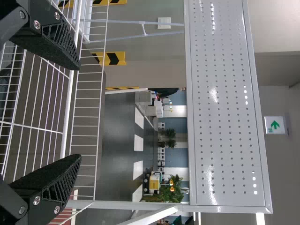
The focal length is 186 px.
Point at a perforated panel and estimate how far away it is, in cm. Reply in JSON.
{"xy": [225, 107], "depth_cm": 49.4}
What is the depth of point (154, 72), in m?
1.942
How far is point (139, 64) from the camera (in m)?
1.782
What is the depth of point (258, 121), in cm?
48.0
